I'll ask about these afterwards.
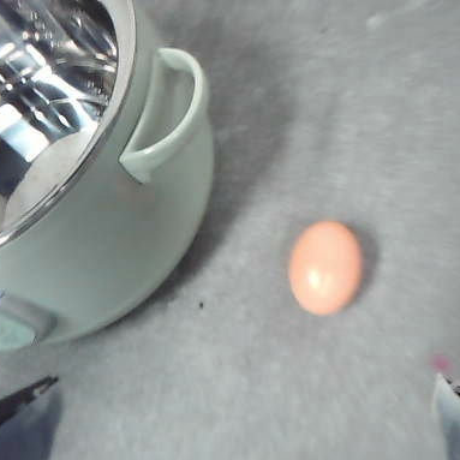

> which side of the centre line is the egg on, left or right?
right
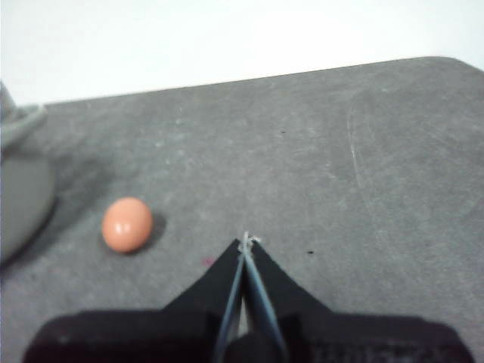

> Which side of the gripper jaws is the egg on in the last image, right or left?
left
